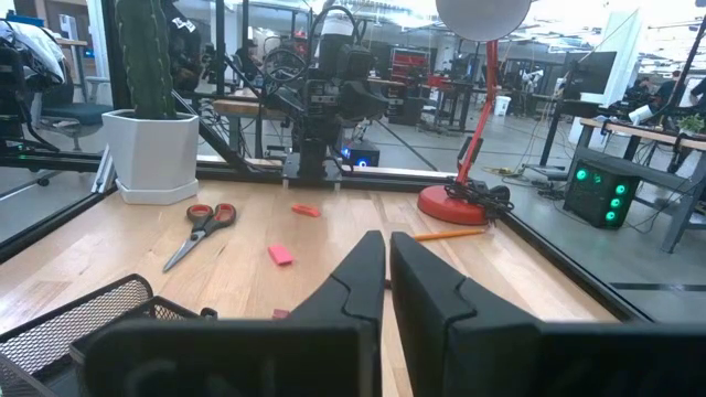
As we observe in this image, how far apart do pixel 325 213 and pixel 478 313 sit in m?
0.58

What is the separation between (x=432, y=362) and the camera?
0.07m

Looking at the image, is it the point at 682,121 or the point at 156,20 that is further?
the point at 682,121

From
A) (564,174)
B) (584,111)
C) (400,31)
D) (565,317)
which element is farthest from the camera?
(400,31)

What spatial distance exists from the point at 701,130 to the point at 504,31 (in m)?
3.44

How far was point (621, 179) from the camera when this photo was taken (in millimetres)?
2980

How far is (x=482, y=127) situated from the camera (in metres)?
0.73

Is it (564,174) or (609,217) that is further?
(564,174)

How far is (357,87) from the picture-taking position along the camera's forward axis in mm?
564

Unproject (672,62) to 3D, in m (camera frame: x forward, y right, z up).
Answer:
(3.520, 3.184, 1.340)

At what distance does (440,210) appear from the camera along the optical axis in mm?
655

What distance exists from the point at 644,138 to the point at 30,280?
3977 millimetres

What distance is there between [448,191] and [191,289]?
0.49 metres

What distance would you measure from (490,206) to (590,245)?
2.64m

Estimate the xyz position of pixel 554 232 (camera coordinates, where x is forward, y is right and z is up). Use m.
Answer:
(2.919, 1.662, -0.289)

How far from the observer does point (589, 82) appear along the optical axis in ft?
12.22

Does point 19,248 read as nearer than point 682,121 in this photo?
Yes

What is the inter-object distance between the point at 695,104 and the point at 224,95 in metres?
3.82

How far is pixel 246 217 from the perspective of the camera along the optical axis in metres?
0.58

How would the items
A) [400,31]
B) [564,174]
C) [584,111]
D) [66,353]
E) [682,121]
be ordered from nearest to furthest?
[66,353] → [682,121] → [584,111] → [564,174] → [400,31]

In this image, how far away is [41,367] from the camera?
0.877ft

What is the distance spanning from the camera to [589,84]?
3725 millimetres

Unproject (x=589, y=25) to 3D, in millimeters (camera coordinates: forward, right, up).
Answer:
(4085, 2744, 1979)
